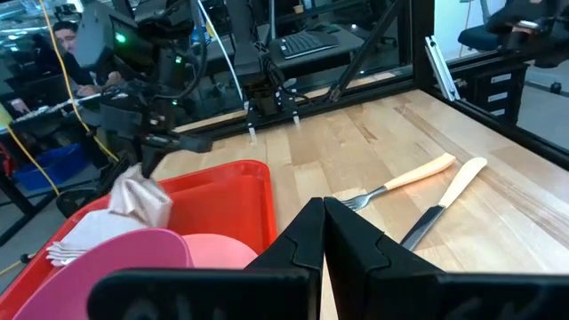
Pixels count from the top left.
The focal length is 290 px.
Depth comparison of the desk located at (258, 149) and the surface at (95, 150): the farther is the surface at (95, 150).
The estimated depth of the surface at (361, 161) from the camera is 46.9 centimeters.
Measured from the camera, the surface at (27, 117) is 174.7 centimeters away.
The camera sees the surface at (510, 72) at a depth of 65.4 centimeters.
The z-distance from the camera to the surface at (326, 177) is 45.4 centimeters.
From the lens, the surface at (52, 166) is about 256.1 centimeters away.
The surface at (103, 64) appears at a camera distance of 33.4 centimeters.
